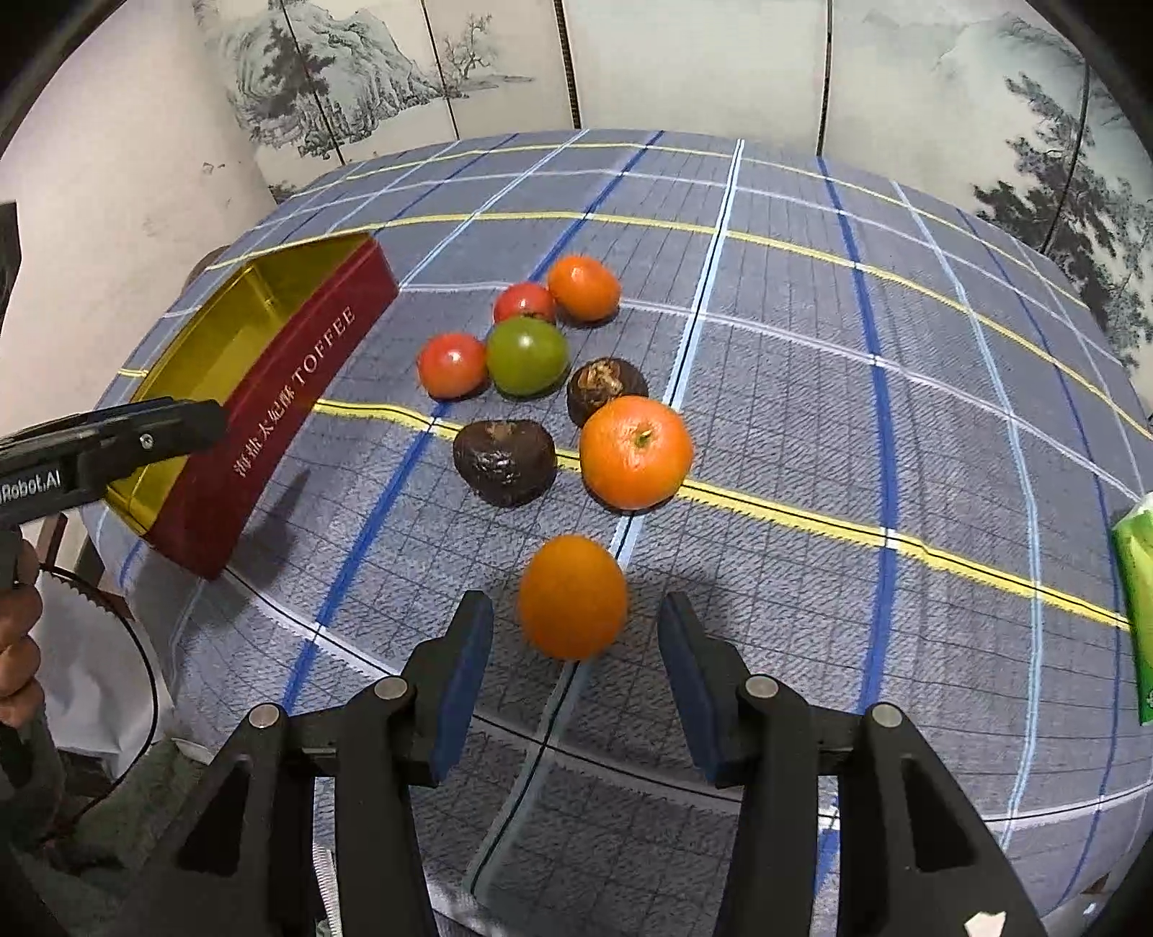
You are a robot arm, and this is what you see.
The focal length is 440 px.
- Is the green fruit @ 526,356 narrower than a width of 8cm? (Y/N)
- Y
- If the robot picked up the orange @ 574,590 and set it down at the green fruit @ 526,356, would the object move farther from the camera or closer to the camera?
- Farther
- in the picture, is the green fruit @ 526,356 down or up relative to the orange @ 574,590?
- Up
- Is the measured width of the orange @ 574,590 above 6.9cm? (Y/N)
- N
